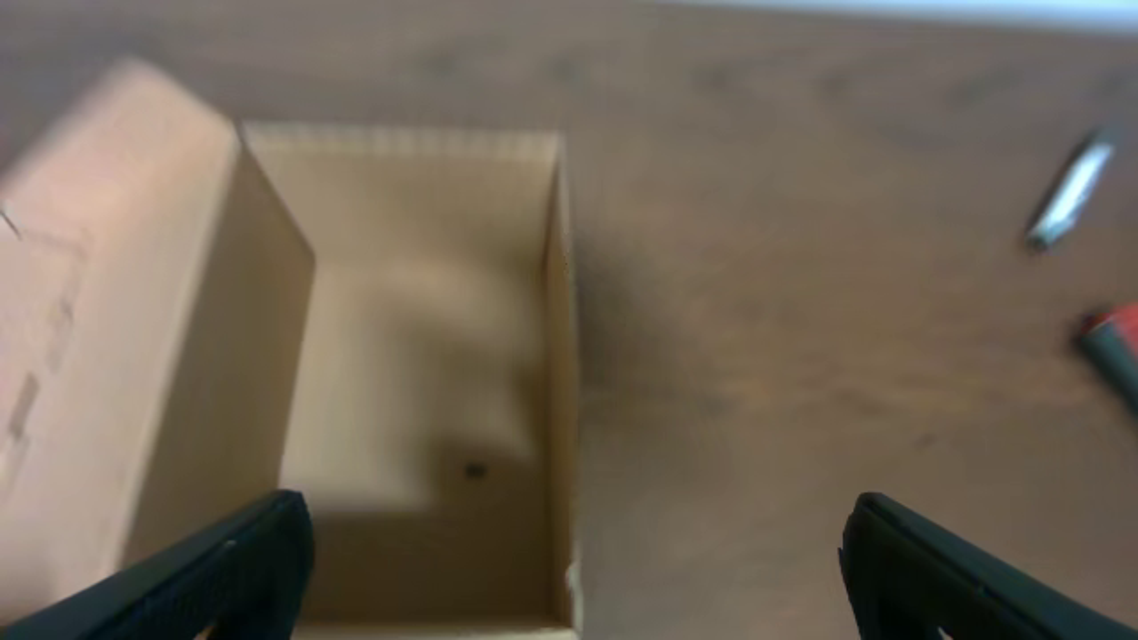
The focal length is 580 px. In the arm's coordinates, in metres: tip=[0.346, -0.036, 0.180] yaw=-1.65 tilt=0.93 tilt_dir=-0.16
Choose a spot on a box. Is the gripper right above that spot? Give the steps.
Box: at (290, 317)
Spot straight below the gripper: (521, 578)
Offset right in the picture ≈ -0.125 m
Offset up in the picture ≈ 0.118 m
Picture right, in the arm's axes = (cos(yaw), sin(yaw)) = (cos(-1.65), sin(-1.65)) = (-0.079, -0.997)
Picture up, in the arm's axes = (-sin(yaw), cos(yaw)) = (0.997, -0.079)
Move = offset right * picture right + offset up * picture up = -0.125 * (-0.079, -0.997) + 0.118 * (0.997, -0.079) = (0.128, 0.115) m
Goal = tip + move = (0.346, -0.036) + (0.128, 0.115) = (0.474, 0.079) m
Distance to move = sqrt(0.128^2 + 0.115^2) = 0.172 m
Lined up (within 0.02 m)? 0.172 >= 0.02, so no
